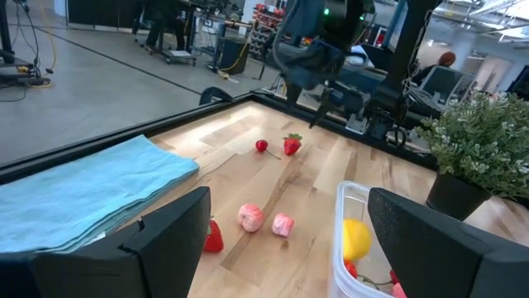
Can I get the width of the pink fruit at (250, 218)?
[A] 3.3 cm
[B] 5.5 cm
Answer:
A
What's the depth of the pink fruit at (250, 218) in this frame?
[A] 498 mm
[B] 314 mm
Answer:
B
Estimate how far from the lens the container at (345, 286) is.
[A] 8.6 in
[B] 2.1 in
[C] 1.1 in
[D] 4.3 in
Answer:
A
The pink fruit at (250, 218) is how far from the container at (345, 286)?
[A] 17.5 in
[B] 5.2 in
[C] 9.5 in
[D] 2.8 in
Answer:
B
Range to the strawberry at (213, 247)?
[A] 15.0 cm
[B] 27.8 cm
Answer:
B
